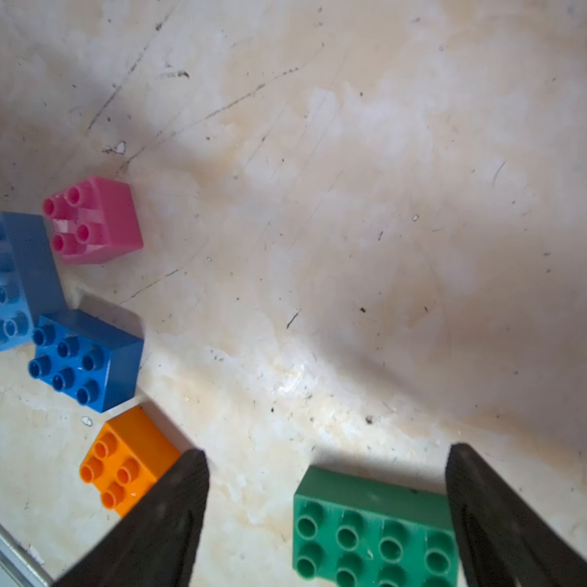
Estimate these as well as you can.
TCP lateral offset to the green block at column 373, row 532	19 mm right
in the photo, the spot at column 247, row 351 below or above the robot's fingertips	above
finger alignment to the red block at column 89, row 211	111 mm left, then 49 mm up
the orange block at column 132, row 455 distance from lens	158 mm
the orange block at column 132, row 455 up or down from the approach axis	down
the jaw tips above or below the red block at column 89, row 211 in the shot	below
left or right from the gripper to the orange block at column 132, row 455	left
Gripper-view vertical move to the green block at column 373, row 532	down
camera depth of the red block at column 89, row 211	155 mm
